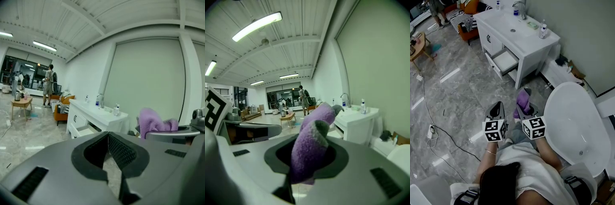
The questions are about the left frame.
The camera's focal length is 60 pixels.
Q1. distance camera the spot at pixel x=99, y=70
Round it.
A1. 148 cm

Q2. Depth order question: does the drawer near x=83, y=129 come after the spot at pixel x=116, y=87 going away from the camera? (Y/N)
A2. N

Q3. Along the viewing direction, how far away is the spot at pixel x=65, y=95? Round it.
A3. 226 cm

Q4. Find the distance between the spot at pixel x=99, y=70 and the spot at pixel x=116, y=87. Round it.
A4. 64 cm

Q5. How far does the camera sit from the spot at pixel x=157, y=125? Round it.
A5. 10 cm

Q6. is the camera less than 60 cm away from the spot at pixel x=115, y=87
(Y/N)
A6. N

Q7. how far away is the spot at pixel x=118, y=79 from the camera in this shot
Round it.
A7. 130 cm

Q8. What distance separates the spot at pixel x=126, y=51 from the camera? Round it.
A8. 121 cm

